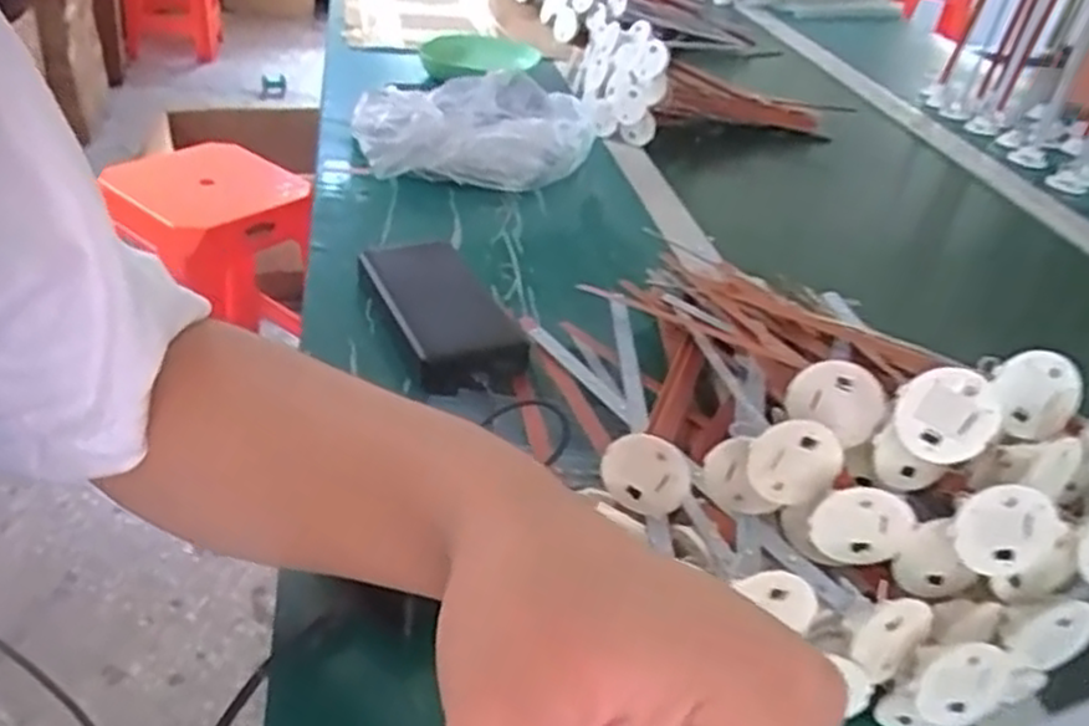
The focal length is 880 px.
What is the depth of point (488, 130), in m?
0.80
